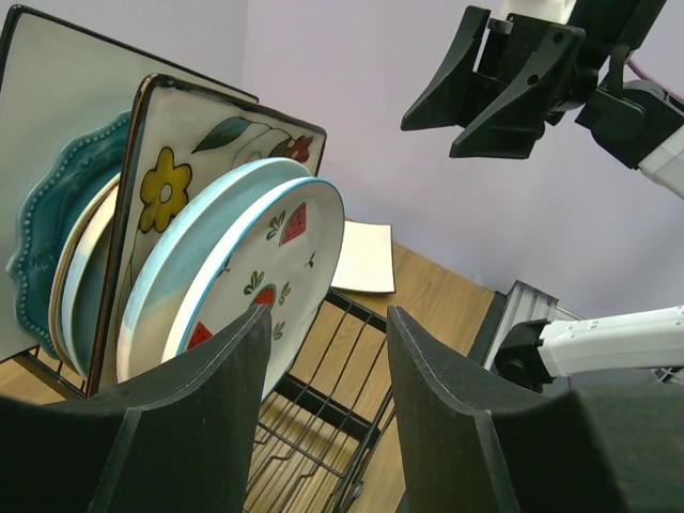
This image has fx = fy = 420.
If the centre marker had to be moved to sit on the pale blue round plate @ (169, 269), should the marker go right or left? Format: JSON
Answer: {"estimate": "left"}
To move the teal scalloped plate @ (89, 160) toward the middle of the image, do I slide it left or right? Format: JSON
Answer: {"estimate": "right"}
